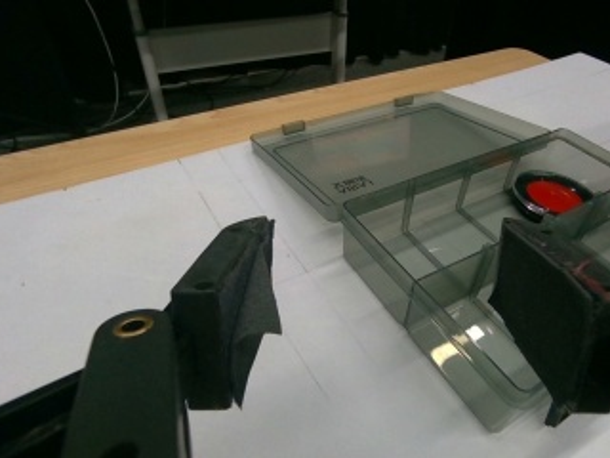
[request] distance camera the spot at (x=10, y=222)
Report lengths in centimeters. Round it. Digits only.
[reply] 28
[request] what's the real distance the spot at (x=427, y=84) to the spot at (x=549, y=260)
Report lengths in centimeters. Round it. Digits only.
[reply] 45
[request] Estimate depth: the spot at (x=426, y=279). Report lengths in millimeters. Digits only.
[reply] 187
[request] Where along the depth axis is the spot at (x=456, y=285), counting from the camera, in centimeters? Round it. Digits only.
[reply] 21
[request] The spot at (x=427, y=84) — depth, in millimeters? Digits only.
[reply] 473
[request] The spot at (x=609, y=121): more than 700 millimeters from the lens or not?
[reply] no
